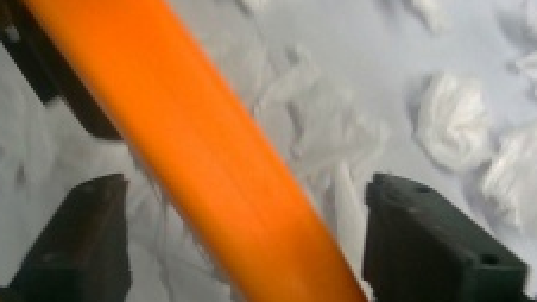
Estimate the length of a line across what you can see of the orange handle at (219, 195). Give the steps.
Physical size: about 1.8 cm
Edges: (188, 220), (273, 155)
Size in the image = sqrt((273 - 188)^2 + (220 - 155)^2) = 107 px
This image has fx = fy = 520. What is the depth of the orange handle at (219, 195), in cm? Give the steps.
Depth = focal length * physical size / size in the image = 520 * 1.8 / 107 = 8.7 cm
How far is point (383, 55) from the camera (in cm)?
23.7
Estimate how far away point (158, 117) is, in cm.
8.2
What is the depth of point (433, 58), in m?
0.240
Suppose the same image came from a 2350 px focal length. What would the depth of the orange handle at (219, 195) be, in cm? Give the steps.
Depth = focal length * physical size / size in the image = 2350 * 1.8 / 107 = 39.5 cm
